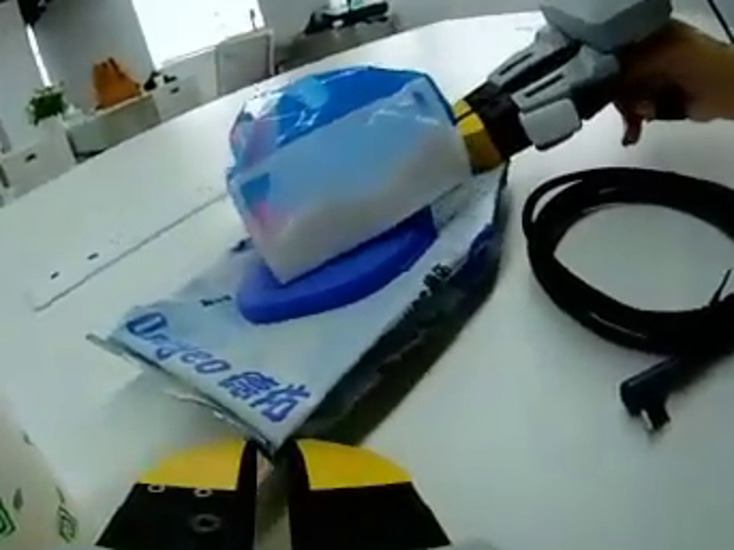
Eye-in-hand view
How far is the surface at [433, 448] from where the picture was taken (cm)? From the viewpoint of this photo, the surface at [433, 448] is 12.9cm away.
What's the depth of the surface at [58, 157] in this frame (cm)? In camera coordinates, the surface at [58, 157] has a depth of 257.4cm.
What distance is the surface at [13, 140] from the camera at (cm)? Seen from the camera, the surface at [13, 140] lies at a depth of 395.7cm.
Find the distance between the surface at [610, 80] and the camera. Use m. From where the picture was taken, the surface at [610, 80] is about 0.198m away.
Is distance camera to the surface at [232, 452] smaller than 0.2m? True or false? true
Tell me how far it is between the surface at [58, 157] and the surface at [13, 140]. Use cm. The distance separating the surface at [58, 157] and the surface at [13, 140] is roughly 249.0cm.
